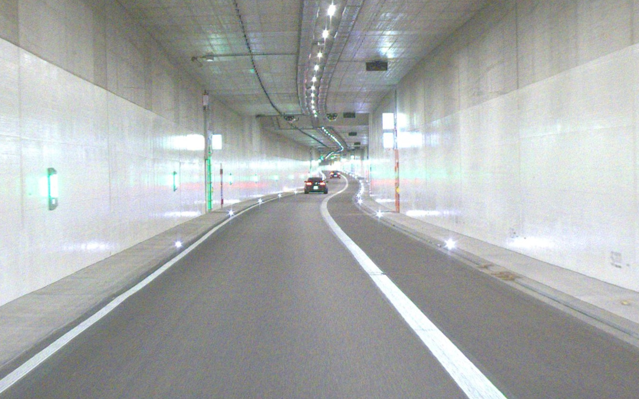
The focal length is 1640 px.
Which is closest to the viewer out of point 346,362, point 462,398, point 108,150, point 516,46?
point 462,398

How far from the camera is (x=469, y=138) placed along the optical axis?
41.6 metres

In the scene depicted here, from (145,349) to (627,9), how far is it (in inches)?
383

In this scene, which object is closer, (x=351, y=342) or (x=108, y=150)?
(x=351, y=342)

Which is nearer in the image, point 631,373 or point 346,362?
point 631,373

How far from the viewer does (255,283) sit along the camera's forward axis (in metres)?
22.3

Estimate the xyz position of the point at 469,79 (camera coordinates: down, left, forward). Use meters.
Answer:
(-2.98, -3.75, 40.84)

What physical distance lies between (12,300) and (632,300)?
276 inches

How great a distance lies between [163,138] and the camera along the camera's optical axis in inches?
1538

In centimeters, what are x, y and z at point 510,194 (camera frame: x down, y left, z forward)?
(-10, -392, 3364)

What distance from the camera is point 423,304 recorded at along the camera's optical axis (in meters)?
18.8

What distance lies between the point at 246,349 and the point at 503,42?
21483mm

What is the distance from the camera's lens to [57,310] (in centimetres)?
1729

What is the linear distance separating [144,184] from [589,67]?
12.3m

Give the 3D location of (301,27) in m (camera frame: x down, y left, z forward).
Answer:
(-4.16, 0.44, 39.90)

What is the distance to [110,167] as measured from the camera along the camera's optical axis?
91.4 feet

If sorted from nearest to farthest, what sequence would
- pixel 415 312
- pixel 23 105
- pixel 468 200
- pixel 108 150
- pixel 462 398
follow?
pixel 462 398 → pixel 415 312 → pixel 23 105 → pixel 108 150 → pixel 468 200

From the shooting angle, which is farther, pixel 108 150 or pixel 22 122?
pixel 108 150

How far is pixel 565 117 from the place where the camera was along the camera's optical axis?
26.4 m

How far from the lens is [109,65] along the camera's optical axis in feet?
92.7

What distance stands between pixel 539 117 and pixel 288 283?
8.47 m

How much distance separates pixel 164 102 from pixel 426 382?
27960 mm

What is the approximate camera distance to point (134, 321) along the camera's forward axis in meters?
16.4
